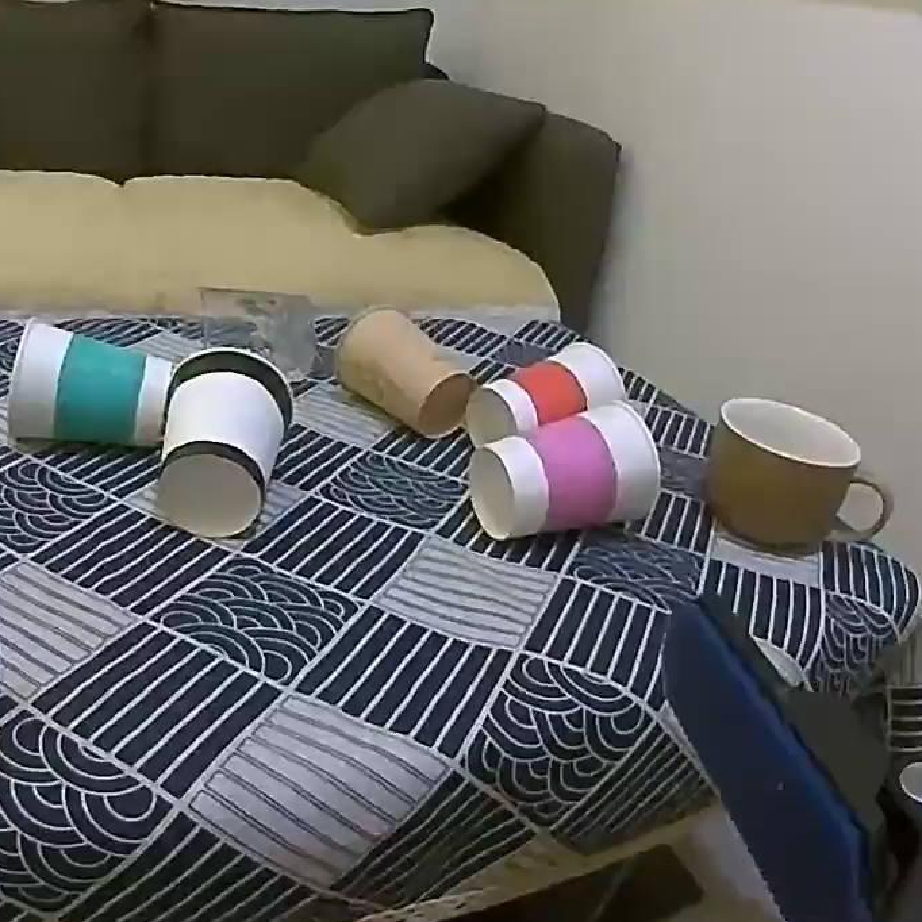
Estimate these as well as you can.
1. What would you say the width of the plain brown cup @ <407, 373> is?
Approximately 6.0 cm.
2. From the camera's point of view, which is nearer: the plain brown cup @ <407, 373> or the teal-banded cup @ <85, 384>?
That's the teal-banded cup.
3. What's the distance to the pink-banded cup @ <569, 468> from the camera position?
It's about 44.2 cm away.
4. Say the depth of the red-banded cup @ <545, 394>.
That's 52.9 cm.
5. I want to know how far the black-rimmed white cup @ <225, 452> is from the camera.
It's about 41.3 cm away.
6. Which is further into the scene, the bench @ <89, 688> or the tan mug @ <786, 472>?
The tan mug.
